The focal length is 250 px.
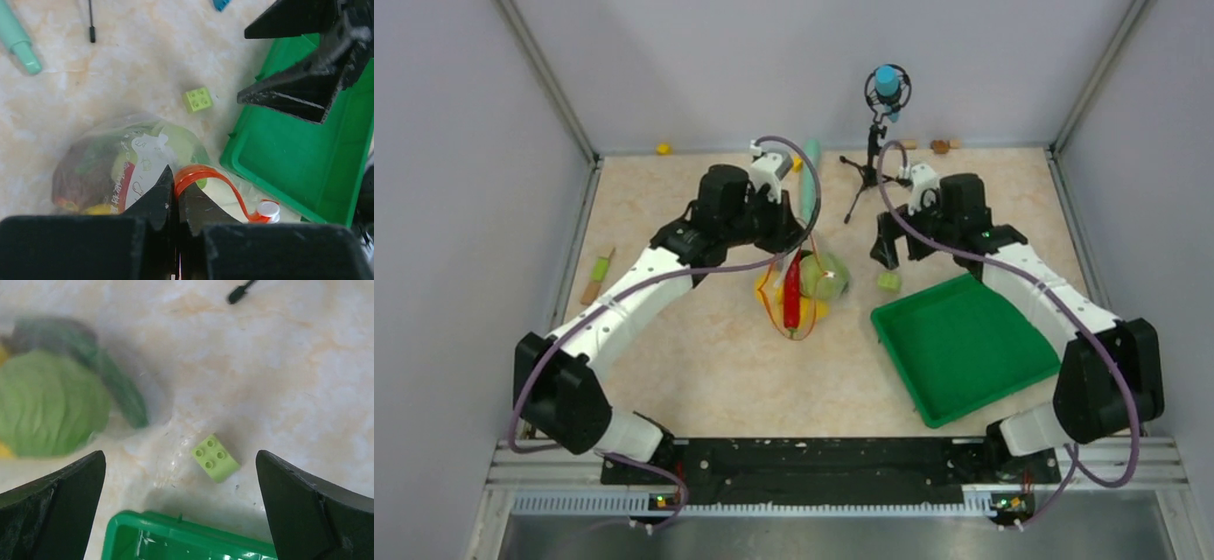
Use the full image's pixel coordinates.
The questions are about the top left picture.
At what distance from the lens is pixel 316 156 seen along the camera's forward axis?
0.499 metres

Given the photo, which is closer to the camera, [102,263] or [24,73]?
[102,263]

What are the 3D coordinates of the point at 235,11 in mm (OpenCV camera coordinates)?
(91, -245, 480)

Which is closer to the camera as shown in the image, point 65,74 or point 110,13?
point 65,74

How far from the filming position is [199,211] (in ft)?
0.265

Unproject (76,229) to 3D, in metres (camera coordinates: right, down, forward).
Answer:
(-0.015, 0.012, 0.033)

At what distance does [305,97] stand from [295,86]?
0.053 ft

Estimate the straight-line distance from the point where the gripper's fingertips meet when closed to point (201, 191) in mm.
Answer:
47

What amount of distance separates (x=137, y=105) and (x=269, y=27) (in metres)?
0.204

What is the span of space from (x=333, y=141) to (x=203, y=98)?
30.6cm

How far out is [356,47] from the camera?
0.159 metres

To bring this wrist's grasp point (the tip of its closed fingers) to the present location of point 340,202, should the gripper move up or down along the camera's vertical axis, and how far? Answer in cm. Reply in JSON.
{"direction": "down", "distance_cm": 8.9}

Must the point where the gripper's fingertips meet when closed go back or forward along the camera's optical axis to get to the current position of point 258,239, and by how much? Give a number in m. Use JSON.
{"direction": "back", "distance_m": 0.117}

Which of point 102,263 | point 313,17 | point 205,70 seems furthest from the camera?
point 205,70

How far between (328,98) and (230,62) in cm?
27.0

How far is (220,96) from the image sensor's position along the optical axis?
43.6 cm

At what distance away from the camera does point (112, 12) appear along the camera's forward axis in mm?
384

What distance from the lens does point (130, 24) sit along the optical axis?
392 millimetres

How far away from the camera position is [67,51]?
0.349 m

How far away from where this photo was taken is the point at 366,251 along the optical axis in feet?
1.663

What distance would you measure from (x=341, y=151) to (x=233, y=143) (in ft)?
0.876

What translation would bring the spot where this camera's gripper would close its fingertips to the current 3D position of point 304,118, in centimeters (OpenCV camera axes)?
(11.2, -3.9, 8.4)

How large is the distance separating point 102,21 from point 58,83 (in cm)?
12.0

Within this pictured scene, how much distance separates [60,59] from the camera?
34.3cm

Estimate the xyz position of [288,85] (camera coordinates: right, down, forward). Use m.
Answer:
(0.085, -0.046, 0.215)

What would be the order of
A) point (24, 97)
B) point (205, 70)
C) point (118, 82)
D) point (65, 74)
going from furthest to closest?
1. point (205, 70)
2. point (118, 82)
3. point (65, 74)
4. point (24, 97)

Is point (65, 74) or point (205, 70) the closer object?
point (65, 74)
